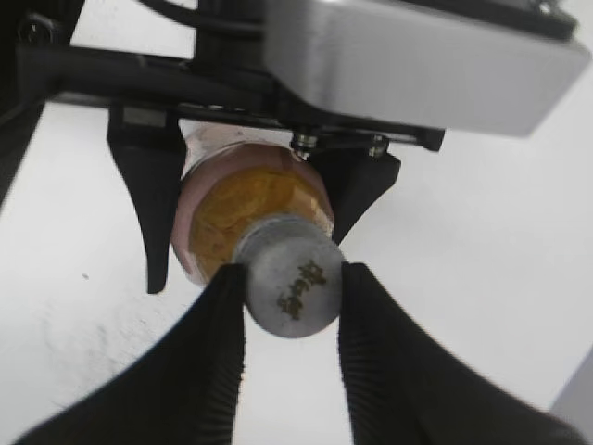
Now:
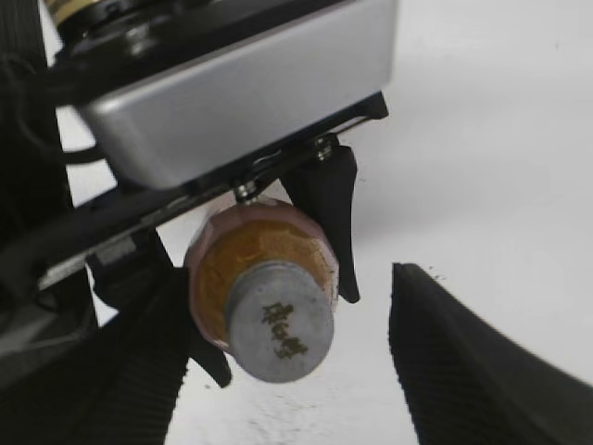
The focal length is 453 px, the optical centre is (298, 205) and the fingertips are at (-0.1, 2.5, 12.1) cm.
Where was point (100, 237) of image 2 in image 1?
[134, 94]
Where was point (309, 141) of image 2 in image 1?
[370, 133]
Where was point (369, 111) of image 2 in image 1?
[423, 138]
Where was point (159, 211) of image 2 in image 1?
[201, 107]
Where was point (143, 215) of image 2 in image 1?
[185, 101]
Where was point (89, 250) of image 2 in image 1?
[115, 99]
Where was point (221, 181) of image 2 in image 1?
[286, 118]
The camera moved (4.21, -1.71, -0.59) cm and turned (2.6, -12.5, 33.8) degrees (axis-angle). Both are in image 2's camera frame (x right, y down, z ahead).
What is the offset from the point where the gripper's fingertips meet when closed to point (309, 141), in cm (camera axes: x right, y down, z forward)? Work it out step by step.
In image 1: (370, 133)
Lens distortion: small
Without the rotation = (370, 133) rotated by (-2.6, 12.5, -33.8) degrees = (420, 92)
Shift in x = 420 - 309 = 111 px
Pixels from centre = 420 - 298 = 122 px
Depth = (focal length * move right - pixels from centre * move ahead) / shift = (453 * 4.21 - 122 * (-0.59)) / 111 = (1907.13 - (-71.98)) / 111 = 1979.11 / 111 = 17.8 cm
Right of the camera = (x - centre x) * depth / focal length = (309 - 298) * 17.8 / 453 = 0.4 cm
Down from the camera = (y - centre y) * depth / focal length = (141 - 205) * 17.8 / 453 = -2.5 cm
Offset = (right, down, depth) - fingertips = (0.4, -2.5, 17.8) - (-0.1, 2.5, 12.1) = (0.5, -5.0, 5.7) cm
Would closing now pinch that exact spot? no
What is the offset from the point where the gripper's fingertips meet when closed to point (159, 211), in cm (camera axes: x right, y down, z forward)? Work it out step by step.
In image 1: (201, 107)
Lens distortion: small
Without the rotation = (201, 107) rotated by (-2.6, 12.5, -33.8) degrees = (266, 170)
Shift in x = 266 - 159 = 107 px
Pixels from centre = 266 - 298 = -32 px
Depth = (focal length * move right - pixels from centre * move ahead) / shift = (453 * 4.21 - (-32) * (-0.59)) / 107 = (1907.13 - 18.88) / 107 = 1888.25 / 107 = 17.6 cm
Right of the camera = (x - centre x) * depth / focal length = (159 - 298) * 17.6 / 453 = -5.4 cm
Down from the camera = (y - centre y) * depth / focal length = (211 - 205) * 17.6 / 453 = 0.2 cm
Offset = (right, down, depth) - fingertips = (-5.4, 0.2, 17.6) - (-0.1, 2.5, 12.1) = (-5.3, -2.3, 5.5) cm
Would closing now pinch that exact spot? no
